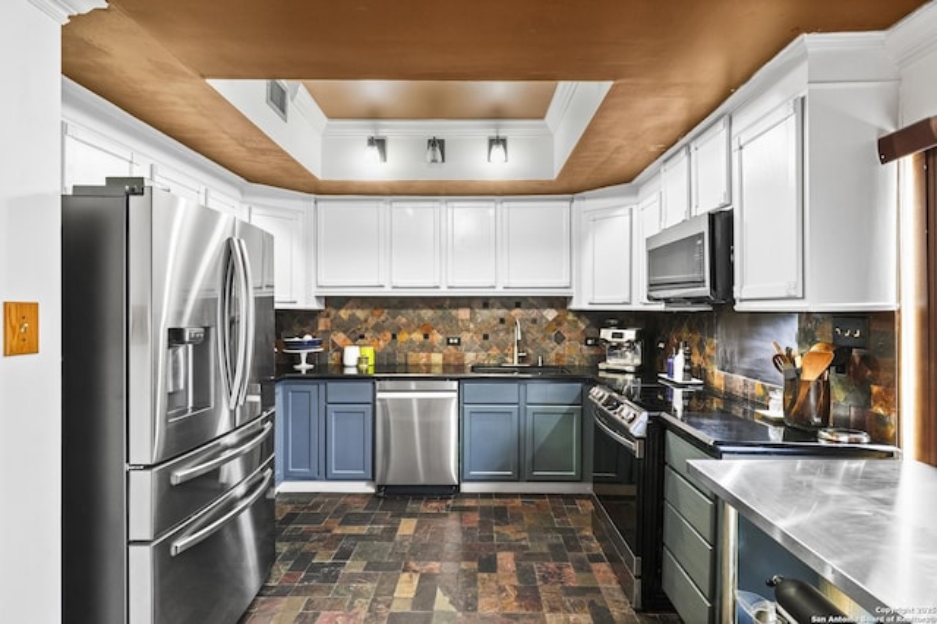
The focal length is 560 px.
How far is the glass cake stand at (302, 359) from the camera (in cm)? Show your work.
Endpoints: (282, 352), (323, 349)
Physical size ≈ 32.9 cm
Size in the image = √((323 - 282)² + (352 - 349)²) = 41 px
Distance from the camera = focal length · physical size / size in the image = 560 · 32.9 / 41 = 449.4 cm
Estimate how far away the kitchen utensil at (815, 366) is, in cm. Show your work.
Endpoints: (802, 359), (833, 359)
Physical size ≈ 11.9 cm
Size in the image = 833 - 802 = 31 px
Distance from the camera = focal length · physical size / size in the image = 560 · 11.9 / 31 = 215.0 cm
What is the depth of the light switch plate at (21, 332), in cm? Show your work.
Endpoints: (21, 301), (21, 356)
Physical size ≈ 14.4 cm
Size in the image = 356 - 301 = 55 px
Distance from the camera = focal length · physical size / size in the image = 560 · 14.4 / 55 = 146.6 cm
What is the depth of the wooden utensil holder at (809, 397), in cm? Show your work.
Endpoints: (796, 371), (796, 428)
Physical size ≈ 22.3 cm
Size in the image = 428 - 371 = 57 px
Distance from the camera = focal length · physical size / size in the image = 560 · 22.3 / 57 = 219.1 cm
